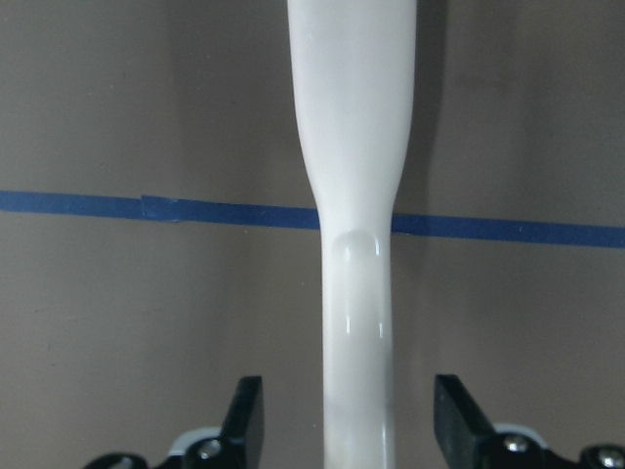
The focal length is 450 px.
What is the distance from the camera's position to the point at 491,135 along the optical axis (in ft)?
0.63

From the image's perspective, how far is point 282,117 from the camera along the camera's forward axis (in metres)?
0.19

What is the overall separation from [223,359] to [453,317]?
0.12 m

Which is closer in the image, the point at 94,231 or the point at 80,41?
the point at 80,41

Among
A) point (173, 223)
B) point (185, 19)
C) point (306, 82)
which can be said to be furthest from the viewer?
point (173, 223)

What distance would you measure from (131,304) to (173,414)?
6.4cm

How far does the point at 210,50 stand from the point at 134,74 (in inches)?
1.35

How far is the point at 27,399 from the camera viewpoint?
0.23m

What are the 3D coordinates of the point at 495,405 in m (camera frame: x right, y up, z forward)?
(0.090, -0.088, 0.229)

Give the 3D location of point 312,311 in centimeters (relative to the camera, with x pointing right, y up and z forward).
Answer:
(-0.3, -3.8, 21.7)

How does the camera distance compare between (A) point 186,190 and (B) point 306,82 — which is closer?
(B) point 306,82

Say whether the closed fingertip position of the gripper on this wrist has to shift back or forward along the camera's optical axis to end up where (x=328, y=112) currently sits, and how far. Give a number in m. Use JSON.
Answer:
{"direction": "back", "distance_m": 0.021}

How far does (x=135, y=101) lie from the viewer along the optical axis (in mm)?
193

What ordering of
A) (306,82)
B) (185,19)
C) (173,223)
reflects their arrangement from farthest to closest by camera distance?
(173,223), (185,19), (306,82)

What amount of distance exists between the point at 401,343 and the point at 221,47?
6.20 inches

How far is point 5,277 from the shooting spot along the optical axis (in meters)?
0.22

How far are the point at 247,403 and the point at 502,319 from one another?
13.7 cm

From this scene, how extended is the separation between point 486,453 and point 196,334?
15.2cm

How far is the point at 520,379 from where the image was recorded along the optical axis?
0.23 metres

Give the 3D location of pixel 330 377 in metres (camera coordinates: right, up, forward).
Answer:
(0.004, -0.048, 0.149)

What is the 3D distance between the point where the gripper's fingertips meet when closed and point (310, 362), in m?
0.07

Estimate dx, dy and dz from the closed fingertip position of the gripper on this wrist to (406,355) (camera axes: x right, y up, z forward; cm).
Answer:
(3.3, -0.1, 6.3)

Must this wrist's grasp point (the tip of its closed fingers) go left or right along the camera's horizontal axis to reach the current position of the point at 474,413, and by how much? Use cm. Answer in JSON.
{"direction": "right", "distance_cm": 3.3}

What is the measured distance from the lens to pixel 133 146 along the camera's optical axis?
7.79 inches

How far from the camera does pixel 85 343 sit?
0.739ft

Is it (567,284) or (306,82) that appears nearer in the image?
(306,82)

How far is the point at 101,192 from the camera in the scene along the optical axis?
0.20 metres
